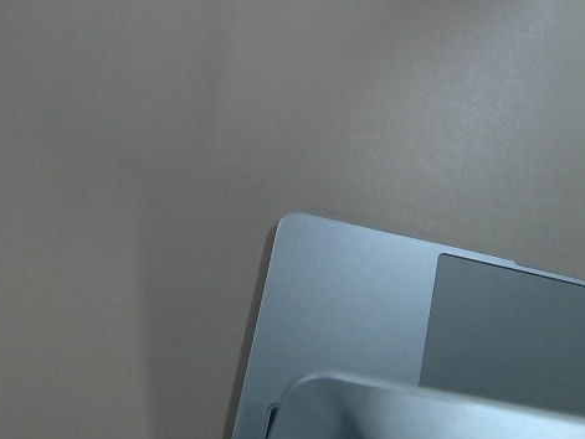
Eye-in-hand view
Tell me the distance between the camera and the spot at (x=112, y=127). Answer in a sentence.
From the lens, the spot at (x=112, y=127) is about 0.294 metres away.
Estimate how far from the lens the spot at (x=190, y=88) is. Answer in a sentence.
The spot at (x=190, y=88) is at a depth of 0.302 metres.
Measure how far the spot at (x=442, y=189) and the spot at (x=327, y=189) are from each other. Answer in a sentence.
distance from the spot at (x=442, y=189) to the spot at (x=327, y=189) is roughly 0.064 metres
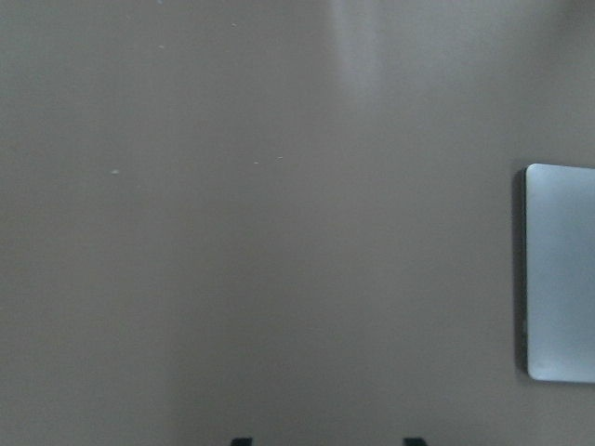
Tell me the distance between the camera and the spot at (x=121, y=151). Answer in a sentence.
From the lens, the spot at (x=121, y=151) is about 0.407 metres away.
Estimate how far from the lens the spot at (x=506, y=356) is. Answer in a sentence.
The spot at (x=506, y=356) is at a depth of 0.417 metres.
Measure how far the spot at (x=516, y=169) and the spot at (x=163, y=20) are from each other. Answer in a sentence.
distance from the spot at (x=516, y=169) to the spot at (x=163, y=20) is roughly 0.384 metres
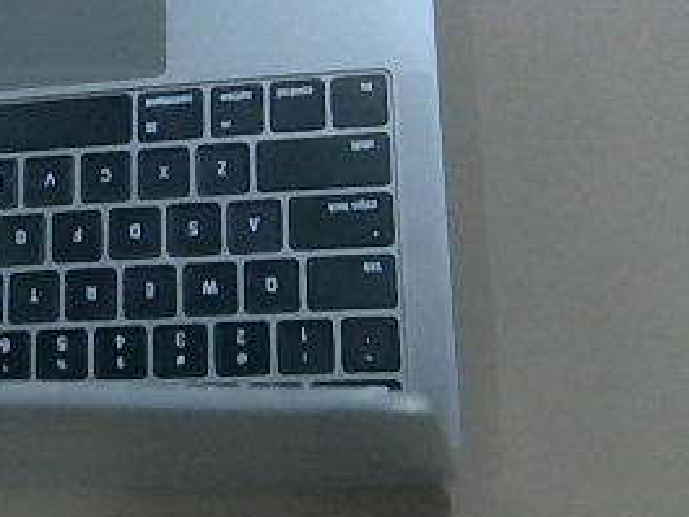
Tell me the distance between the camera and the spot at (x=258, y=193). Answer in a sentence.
From the lens, the spot at (x=258, y=193) is about 0.367 metres away.
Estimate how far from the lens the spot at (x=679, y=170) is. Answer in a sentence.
The spot at (x=679, y=170) is at a depth of 0.367 metres.
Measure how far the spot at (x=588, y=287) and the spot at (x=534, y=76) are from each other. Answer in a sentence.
distance from the spot at (x=588, y=287) to the spot at (x=534, y=76) is roughly 0.066 metres
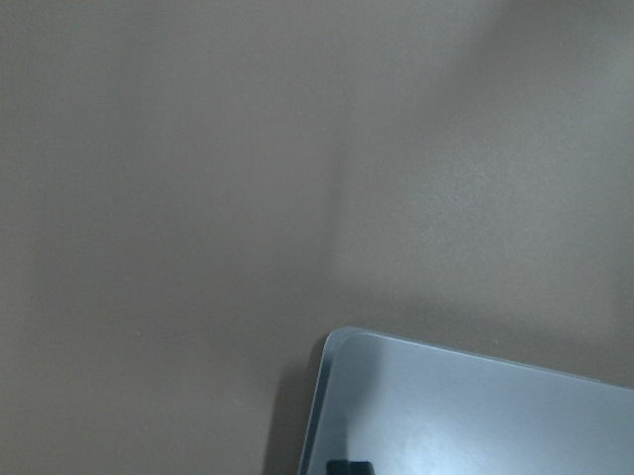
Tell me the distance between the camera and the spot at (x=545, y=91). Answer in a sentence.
From the lens, the spot at (x=545, y=91) is about 0.246 metres away.
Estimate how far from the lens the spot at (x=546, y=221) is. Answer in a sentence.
The spot at (x=546, y=221) is at a depth of 0.231 metres.
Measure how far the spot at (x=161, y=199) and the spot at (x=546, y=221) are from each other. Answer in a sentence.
distance from the spot at (x=161, y=199) to the spot at (x=546, y=221) is roughly 0.187 metres
